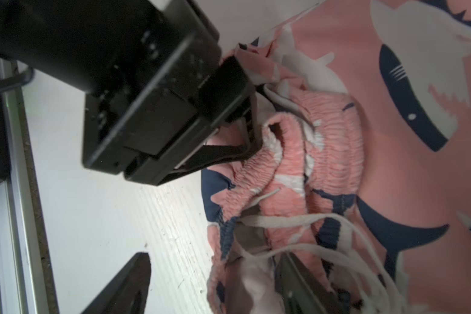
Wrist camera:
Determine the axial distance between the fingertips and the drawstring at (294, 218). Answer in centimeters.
2.6 cm
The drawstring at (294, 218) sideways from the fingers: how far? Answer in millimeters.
46 mm to the right
